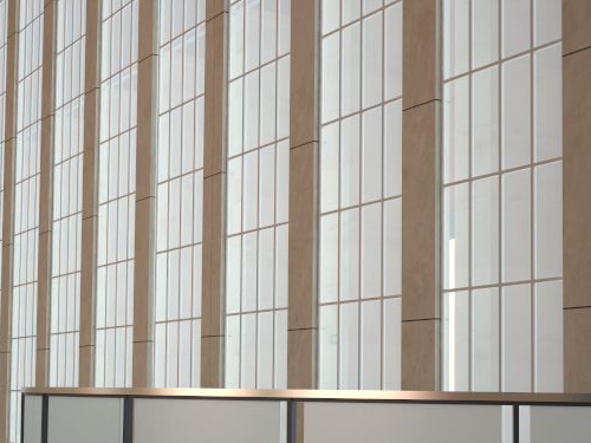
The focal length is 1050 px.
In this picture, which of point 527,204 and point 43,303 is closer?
point 527,204

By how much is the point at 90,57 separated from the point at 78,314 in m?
7.10

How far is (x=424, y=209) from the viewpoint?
17174mm

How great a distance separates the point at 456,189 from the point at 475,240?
938mm

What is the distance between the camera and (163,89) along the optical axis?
83.7 ft

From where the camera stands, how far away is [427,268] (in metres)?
17.0

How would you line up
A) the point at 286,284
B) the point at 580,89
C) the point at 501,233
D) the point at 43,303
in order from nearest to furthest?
1. the point at 580,89
2. the point at 501,233
3. the point at 286,284
4. the point at 43,303

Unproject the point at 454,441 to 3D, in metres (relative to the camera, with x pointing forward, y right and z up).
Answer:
(9.86, 1.49, -2.07)

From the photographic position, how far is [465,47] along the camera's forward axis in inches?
672

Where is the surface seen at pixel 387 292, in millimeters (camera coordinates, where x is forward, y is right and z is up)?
(17940, 1543, -1214)

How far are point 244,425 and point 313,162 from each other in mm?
9686

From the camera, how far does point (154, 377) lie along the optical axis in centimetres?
2451

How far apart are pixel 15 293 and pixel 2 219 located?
108 inches

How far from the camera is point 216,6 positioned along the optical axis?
23.4 meters

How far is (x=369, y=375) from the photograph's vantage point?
59.3 feet

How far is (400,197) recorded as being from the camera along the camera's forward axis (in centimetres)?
1791

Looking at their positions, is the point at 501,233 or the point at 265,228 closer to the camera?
the point at 501,233

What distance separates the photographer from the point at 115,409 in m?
12.1

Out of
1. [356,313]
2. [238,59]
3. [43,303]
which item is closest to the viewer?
[356,313]

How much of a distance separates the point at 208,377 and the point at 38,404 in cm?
823

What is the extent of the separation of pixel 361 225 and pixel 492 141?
320 cm

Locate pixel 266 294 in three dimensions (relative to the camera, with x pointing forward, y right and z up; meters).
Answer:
(20.96, -0.58, -1.47)

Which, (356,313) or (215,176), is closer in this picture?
(356,313)
